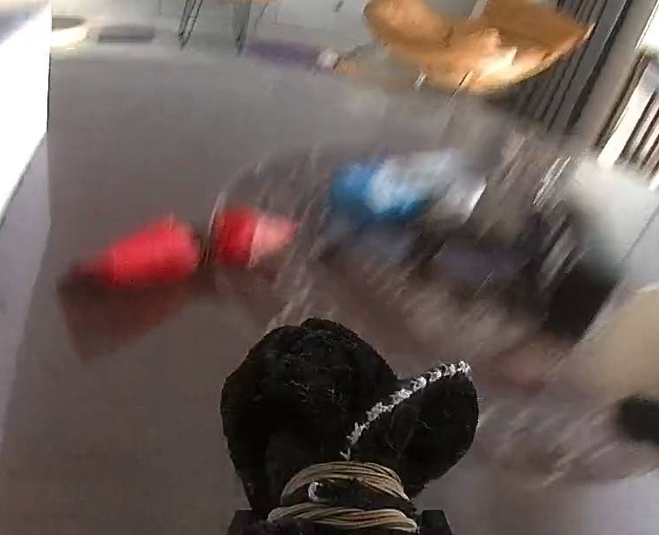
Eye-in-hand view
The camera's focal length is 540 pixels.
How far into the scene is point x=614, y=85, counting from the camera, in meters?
The depth is 2.28 m.
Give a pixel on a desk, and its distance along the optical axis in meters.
x=102, y=467, 0.17 m
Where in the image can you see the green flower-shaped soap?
The camera can't see the green flower-shaped soap from here.
